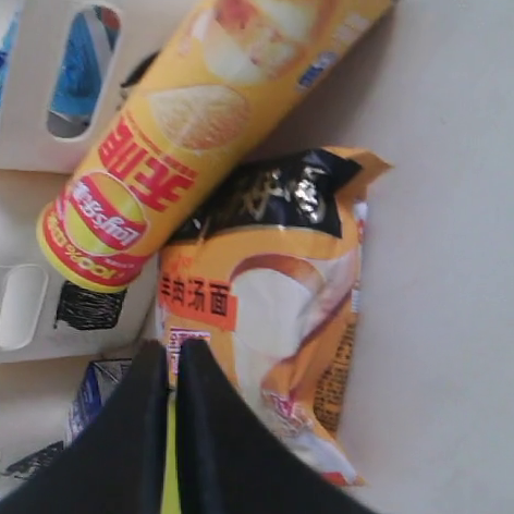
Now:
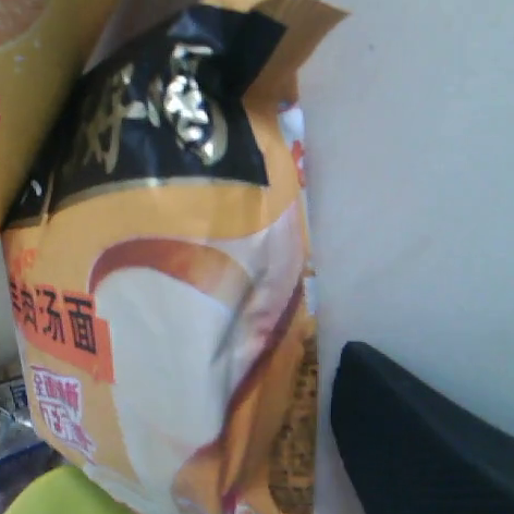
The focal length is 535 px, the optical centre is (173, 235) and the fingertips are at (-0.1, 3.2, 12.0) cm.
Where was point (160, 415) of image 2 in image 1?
[263, 343]
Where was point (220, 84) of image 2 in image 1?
[326, 187]
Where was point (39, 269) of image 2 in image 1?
[194, 268]
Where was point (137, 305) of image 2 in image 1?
[259, 284]
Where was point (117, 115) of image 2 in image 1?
[266, 192]
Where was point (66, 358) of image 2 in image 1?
[203, 320]
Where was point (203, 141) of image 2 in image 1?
[312, 212]
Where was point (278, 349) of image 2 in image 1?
[332, 322]
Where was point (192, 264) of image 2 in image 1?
[295, 268]
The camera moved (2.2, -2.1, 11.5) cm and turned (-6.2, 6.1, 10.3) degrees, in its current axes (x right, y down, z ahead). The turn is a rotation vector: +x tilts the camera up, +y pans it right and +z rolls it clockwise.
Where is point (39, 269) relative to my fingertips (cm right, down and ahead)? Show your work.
Match in image 1: (194, 268)
Lens distortion: small
With the camera's turn undone = (194, 268) rotated by (6.2, -6.1, -10.3) degrees = (138, 211)
Shift in x = 138 − 39 = 99 px
Pixels from centre = 138 − 173 = -35 px
Depth = (focal length × move right − pixels from centre × move ahead) / shift = (535 × 2.2 − (-35) × 11.5) / 99 = (1177 − (-402.5)) / 99 = 1579.5 / 99 = 16.0 cm
Right of the camera = (x − centre x) × depth / focal length = (39 − 173) × 16.0 / 535 = -4.0 cm
Down from the camera = (y − centre y) × depth / focal length = (269 − 235) × 16.0 / 535 = 1.0 cm
Offset = (right, down, depth) − fingertips = (-4.0, 1.0, 16.0) − (-0.1, 3.2, 12.0) = (-3.9, -2.2, 4.0) cm
Would the fingertips close on that exact spot? no
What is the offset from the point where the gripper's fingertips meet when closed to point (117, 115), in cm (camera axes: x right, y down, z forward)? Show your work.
Match in image 1: (266, 192)
Lens distortion: small
With the camera's turn undone = (266, 192) rotated by (6.2, -6.1, -10.3) degrees = (195, 123)
Shift in x = 195 − 117 = 78 px
Pixels from centre = 195 − 173 = 22 px
Depth = (focal length × move right − pixels from centre × move ahead) / shift = (535 × 2.2 − 22 × 11.5) / 78 = (1177 − 253) / 78 = 924 / 78 = 11.8 cm
Right of the camera = (x − centre x) × depth / focal length = (117 − 173) × 11.8 / 535 = -1.2 cm
Down from the camera = (y − centre y) × depth / focal length = (115 − 235) × 11.8 / 535 = -2.6 cm
Offset = (right, down, depth) − fingertips = (-1.2, -2.6, 11.8) − (-0.1, 3.2, 12.0) = (-1.1, -5.8, -0.2) cm
Would the fingertips close on that exact spot? no
